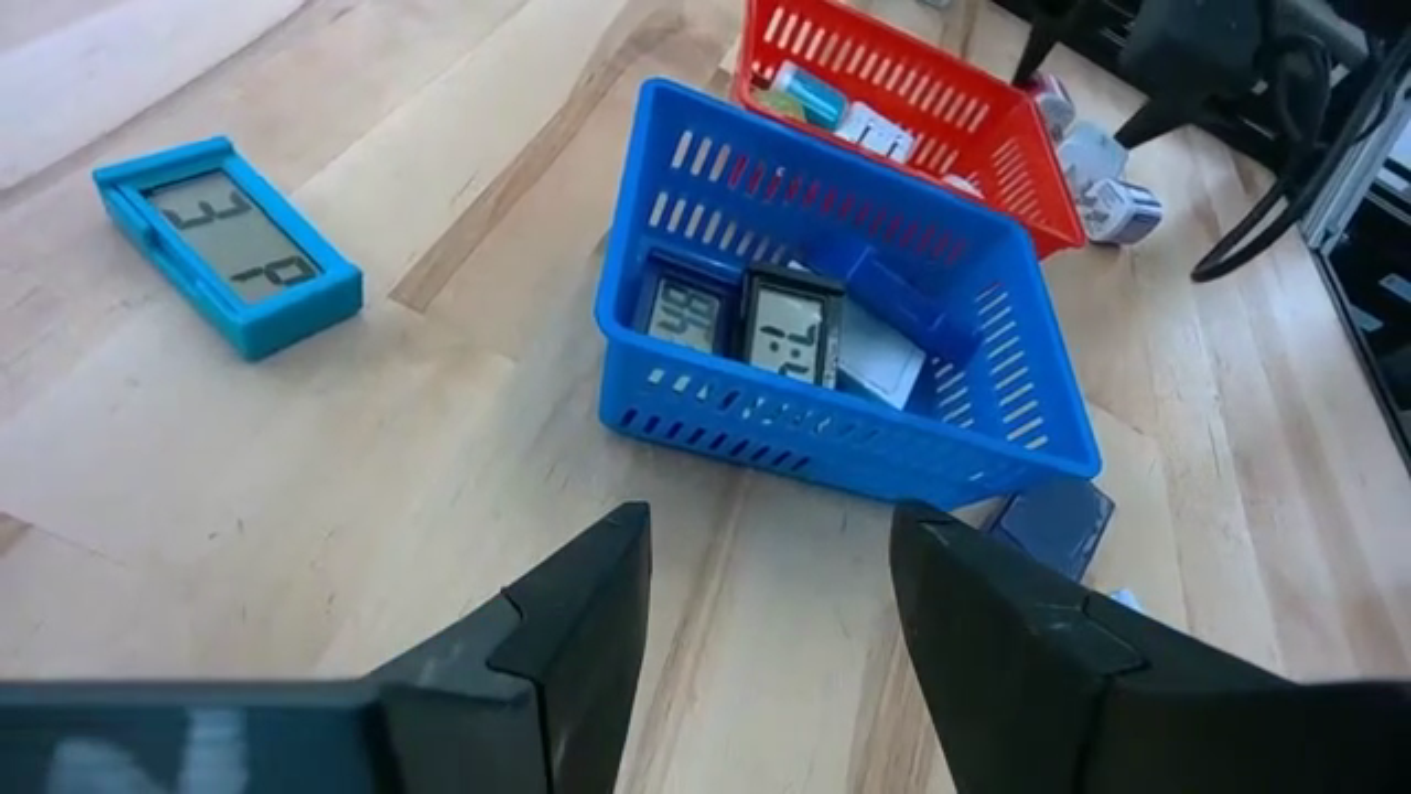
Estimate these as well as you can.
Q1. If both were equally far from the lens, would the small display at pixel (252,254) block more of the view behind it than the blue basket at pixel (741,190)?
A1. no

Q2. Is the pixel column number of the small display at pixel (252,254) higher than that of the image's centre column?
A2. no

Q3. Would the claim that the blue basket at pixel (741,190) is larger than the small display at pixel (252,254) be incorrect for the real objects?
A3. no

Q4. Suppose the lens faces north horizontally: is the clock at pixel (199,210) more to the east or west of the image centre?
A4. west

